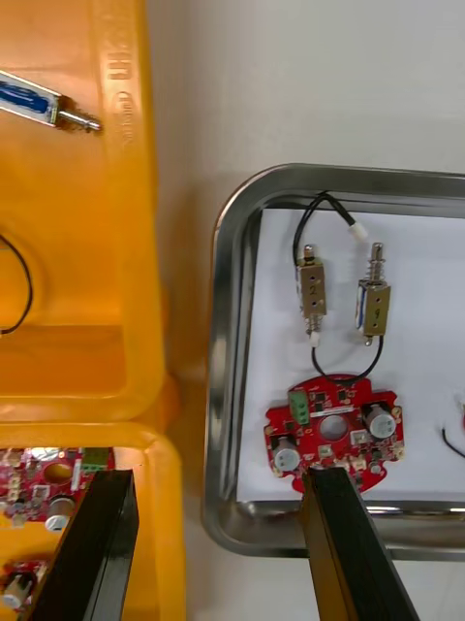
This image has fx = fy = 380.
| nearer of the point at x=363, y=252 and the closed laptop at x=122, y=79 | no closed laptop in this image |
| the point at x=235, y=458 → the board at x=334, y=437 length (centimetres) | 7 |
